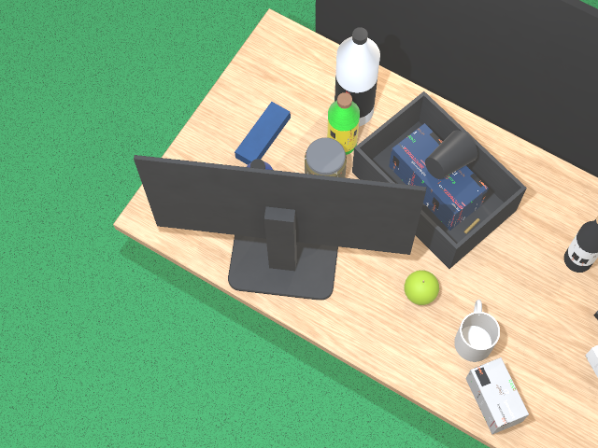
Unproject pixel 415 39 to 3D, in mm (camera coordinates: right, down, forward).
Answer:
(293, -464, 2717)

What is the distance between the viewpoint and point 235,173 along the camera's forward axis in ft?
6.188

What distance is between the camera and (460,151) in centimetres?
220.0

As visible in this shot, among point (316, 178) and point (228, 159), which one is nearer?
point (316, 178)

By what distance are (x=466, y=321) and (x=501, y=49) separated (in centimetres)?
73.5

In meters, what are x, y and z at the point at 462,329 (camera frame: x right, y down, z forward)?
(0.332, 0.216, 2.200)

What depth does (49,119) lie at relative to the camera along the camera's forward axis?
330.8cm

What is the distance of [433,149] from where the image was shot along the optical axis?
2.253 metres

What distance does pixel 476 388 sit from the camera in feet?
6.903

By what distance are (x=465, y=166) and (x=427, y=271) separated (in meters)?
0.234

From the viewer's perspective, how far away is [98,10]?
3.452 metres

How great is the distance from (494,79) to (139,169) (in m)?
1.103

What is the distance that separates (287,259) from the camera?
2.187 meters

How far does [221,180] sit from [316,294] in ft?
1.353

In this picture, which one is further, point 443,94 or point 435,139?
point 443,94

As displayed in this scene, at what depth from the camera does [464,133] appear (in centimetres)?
221.6

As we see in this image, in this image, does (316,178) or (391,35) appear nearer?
(316,178)
